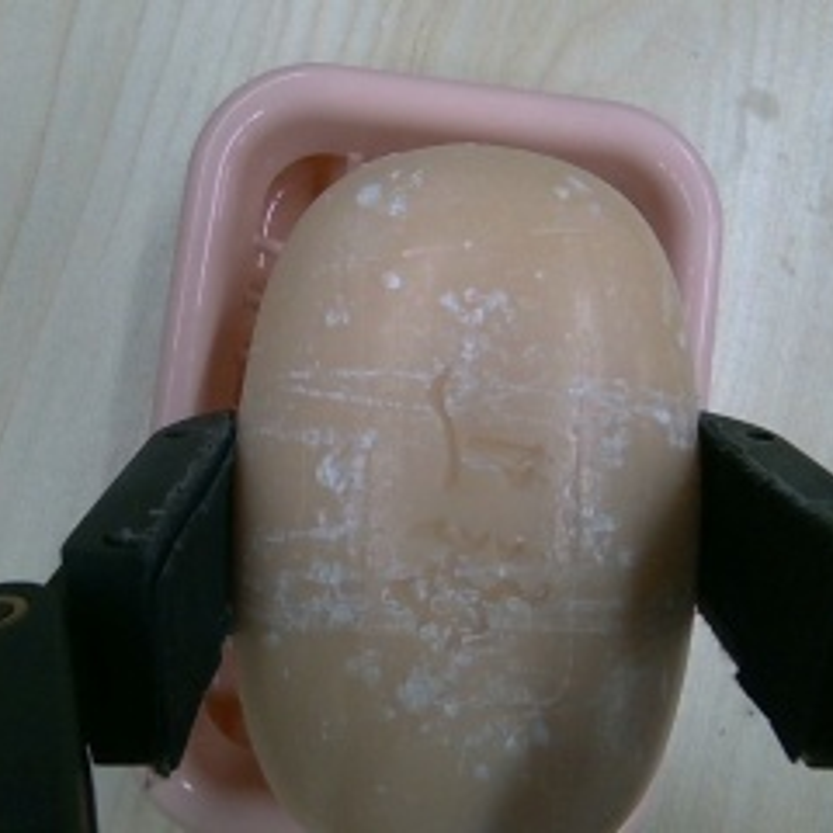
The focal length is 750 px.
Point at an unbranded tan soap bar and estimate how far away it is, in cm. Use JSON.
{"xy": [466, 522], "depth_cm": 7.6}
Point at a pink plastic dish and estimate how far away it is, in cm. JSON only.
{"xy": [314, 119], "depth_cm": 12.4}
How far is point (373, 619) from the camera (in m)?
0.08
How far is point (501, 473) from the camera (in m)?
0.08
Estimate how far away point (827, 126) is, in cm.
15.3
